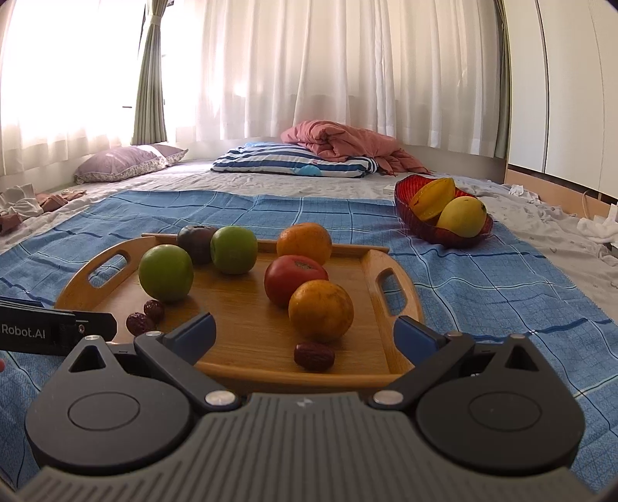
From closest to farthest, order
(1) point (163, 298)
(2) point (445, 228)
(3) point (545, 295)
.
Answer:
(1) point (163, 298) < (3) point (545, 295) < (2) point (445, 228)

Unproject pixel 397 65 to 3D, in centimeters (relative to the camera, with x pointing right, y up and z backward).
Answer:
(54.3, 107.3, -140.7)

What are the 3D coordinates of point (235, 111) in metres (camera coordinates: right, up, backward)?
(-0.429, 0.823, -1.590)

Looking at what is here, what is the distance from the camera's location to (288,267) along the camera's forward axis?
27.5 cm

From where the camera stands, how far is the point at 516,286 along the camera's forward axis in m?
0.324

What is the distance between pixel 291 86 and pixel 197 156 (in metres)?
0.735

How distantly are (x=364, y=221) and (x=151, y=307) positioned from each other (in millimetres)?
422

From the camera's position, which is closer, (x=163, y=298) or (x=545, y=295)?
(x=163, y=298)

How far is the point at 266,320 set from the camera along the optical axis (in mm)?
260

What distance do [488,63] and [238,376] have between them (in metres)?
2.087

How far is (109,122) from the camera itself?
1269 mm

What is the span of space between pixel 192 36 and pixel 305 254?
6.148 ft

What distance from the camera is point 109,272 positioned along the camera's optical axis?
0.318 metres

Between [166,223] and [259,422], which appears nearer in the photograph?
[259,422]

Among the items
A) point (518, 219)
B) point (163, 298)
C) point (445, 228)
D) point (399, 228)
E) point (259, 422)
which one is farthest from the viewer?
point (518, 219)

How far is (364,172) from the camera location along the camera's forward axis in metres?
1.156

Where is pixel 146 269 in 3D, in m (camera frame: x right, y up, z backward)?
(-0.155, -0.023, -0.251)

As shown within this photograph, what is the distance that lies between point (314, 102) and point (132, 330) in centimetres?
165.1

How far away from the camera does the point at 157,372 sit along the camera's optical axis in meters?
0.067

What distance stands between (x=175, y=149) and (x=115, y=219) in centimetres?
125.3

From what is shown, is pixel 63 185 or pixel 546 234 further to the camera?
pixel 63 185

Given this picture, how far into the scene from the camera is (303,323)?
218 millimetres

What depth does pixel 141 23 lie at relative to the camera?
1.359m
